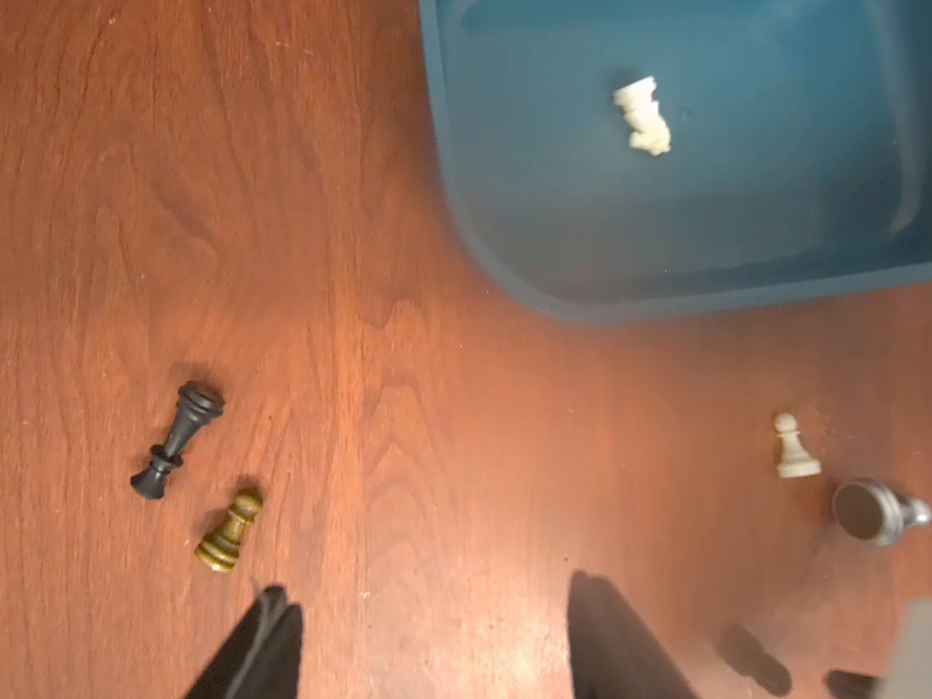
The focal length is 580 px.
(1) For alignment with the gold pawn at pixel [221, 546], would you move the gripper left or right?
Solution: left
(2) What's the distance from my viewpoint to the gold pawn at pixel [221, 546]?
Solution: ~21.7cm
(3) How far is the white pawn at pixel [800, 463] laterally from where the fingertips are?
Solution: 15.7cm right
(4) Compute the depth of the white pawn at pixel [800, 463] in camera coordinates.
Solution: ~25.3cm
